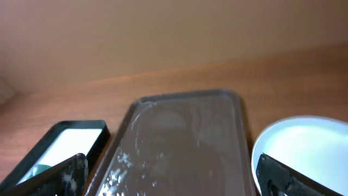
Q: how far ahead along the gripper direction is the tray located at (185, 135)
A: About 25.0 cm, forward only.
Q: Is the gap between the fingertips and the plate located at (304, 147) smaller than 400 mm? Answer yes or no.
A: yes
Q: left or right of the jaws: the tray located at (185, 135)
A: Right, judging by the image.
